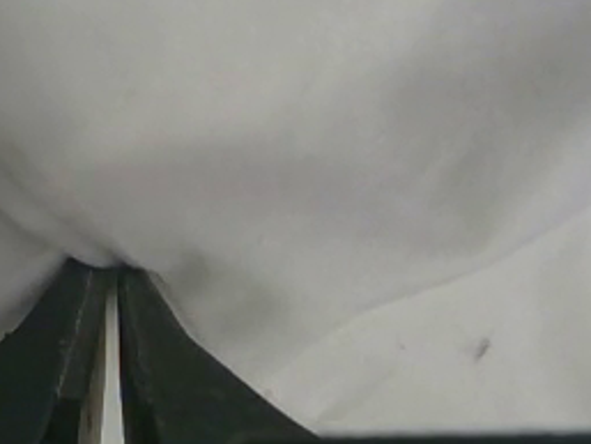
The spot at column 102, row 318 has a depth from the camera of 15 centimetres.
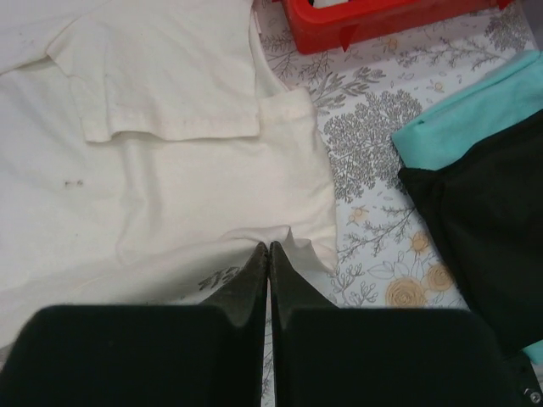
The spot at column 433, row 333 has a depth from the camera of 3 centimetres.
